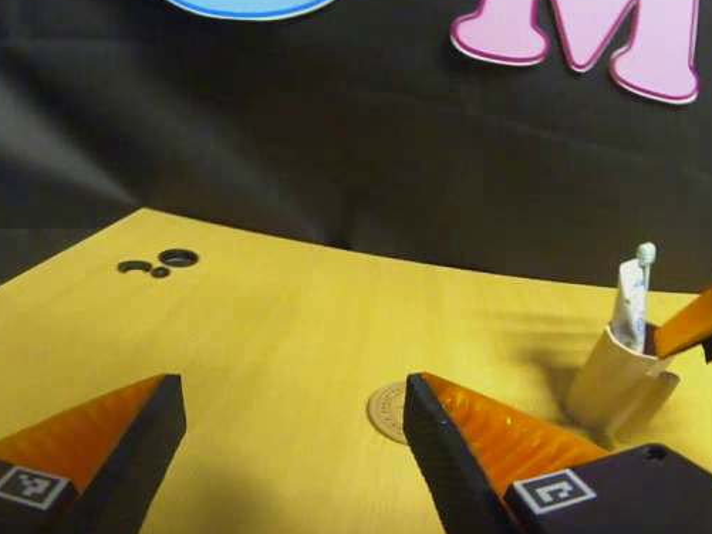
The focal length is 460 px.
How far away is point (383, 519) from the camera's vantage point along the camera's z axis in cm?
25.4

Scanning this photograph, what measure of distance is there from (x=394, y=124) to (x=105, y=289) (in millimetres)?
396

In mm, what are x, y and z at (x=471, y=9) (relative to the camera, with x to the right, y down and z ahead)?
(142, -320, 427)

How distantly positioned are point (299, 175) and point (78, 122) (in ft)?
1.062

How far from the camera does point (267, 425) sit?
319 mm

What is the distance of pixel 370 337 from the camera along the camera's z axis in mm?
452

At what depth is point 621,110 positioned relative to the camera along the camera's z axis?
1.602 feet

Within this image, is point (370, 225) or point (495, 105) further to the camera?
point (370, 225)

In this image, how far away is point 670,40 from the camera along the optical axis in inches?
16.39

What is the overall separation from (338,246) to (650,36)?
21.23 inches

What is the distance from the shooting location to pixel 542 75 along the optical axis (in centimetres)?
47.2

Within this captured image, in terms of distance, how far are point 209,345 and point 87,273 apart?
0.611 feet

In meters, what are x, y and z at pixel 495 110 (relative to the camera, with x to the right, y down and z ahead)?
(0.174, -0.207, 0.504)

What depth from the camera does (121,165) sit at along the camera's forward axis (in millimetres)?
567

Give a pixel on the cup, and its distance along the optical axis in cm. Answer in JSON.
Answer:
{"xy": [618, 382], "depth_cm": 32.3}

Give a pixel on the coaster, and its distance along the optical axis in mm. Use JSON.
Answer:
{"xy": [390, 411], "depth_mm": 357}

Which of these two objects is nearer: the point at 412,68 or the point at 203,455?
the point at 203,455

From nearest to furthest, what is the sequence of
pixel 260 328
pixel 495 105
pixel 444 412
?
pixel 444 412, pixel 260 328, pixel 495 105

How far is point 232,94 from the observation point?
506mm
